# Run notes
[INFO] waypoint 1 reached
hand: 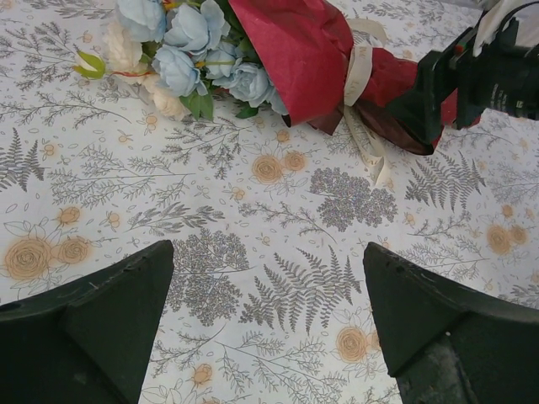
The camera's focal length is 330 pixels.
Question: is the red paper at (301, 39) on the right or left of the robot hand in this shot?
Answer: Right

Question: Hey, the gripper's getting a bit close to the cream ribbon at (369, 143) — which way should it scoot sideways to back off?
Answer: Left

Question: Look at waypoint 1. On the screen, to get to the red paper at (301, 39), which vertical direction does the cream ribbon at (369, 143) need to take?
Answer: Up

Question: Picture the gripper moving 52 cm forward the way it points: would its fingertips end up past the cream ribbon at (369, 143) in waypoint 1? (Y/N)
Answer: Y

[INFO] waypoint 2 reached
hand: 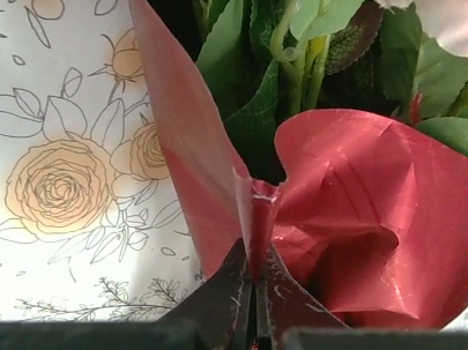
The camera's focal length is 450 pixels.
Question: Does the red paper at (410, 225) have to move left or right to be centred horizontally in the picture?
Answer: Left

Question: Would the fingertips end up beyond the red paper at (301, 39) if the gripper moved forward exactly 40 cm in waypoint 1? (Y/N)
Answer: Y

